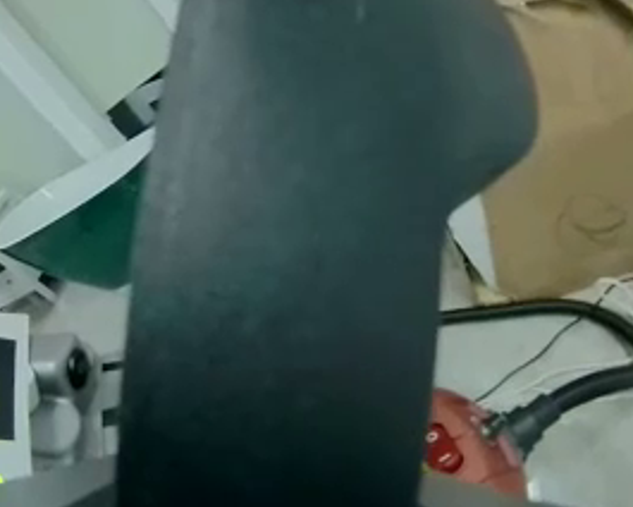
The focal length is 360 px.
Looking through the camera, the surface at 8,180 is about 203 cm away.
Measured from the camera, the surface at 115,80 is 168 cm away.
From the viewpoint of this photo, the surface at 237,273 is 5 cm away.
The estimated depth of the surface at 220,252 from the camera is 5 cm.
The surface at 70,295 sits 212 cm from the camera.
